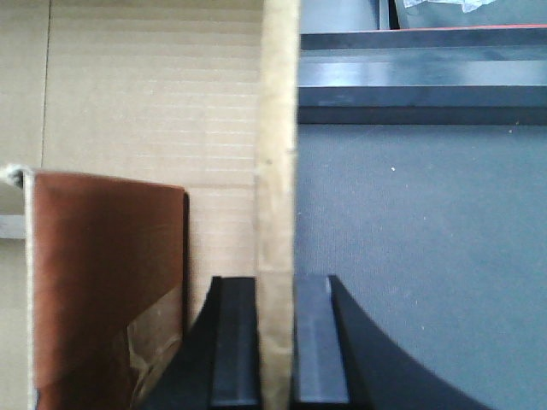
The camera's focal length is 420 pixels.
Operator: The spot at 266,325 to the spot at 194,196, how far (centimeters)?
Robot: 18.5
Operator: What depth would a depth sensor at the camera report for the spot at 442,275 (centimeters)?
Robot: 52.5
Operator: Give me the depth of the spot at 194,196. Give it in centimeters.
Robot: 26.2
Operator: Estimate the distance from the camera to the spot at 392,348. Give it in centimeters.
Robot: 7.9
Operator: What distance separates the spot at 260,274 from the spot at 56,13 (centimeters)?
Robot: 27.1
